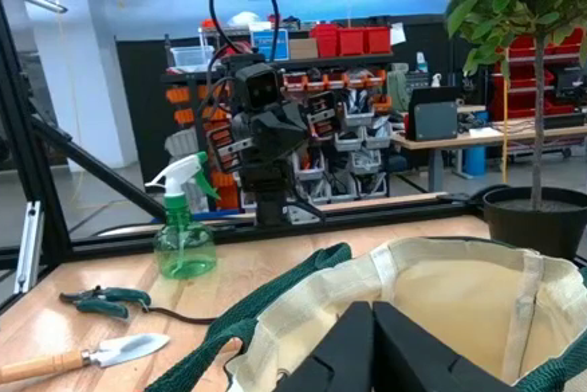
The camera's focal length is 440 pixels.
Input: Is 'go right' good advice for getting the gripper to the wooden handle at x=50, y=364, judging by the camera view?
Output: no
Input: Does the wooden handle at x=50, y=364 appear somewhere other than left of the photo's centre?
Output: no
